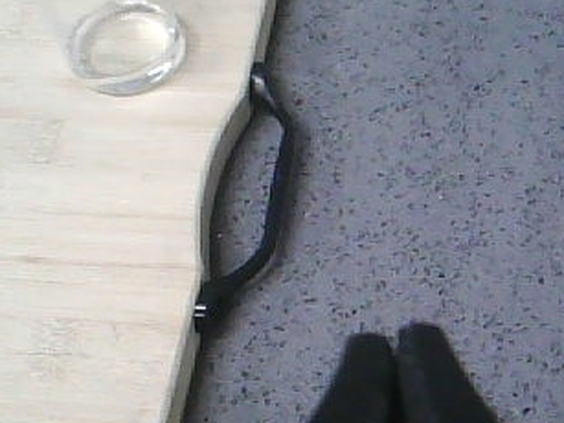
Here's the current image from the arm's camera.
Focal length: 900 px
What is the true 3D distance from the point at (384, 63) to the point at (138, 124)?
4.1 inches
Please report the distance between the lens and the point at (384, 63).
14.7 inches
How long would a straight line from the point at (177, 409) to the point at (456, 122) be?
6.0 inches
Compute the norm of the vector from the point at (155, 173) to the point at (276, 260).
2.2 inches
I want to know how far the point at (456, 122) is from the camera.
13.9 inches
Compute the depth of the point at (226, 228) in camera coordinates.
13.5 inches
